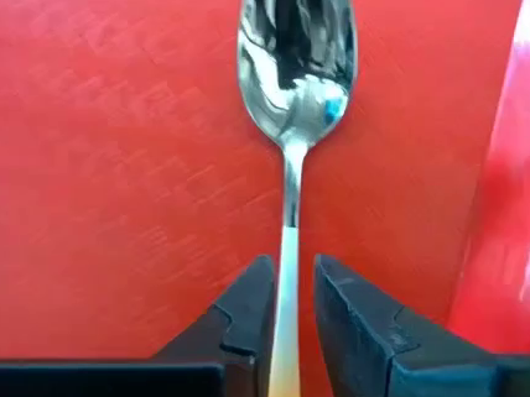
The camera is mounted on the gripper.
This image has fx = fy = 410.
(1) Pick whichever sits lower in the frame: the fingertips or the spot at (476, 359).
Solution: the spot at (476, 359)
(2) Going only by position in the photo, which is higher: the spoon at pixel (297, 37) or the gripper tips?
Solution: the spoon at pixel (297, 37)
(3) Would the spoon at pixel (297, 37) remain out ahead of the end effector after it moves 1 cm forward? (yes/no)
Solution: yes
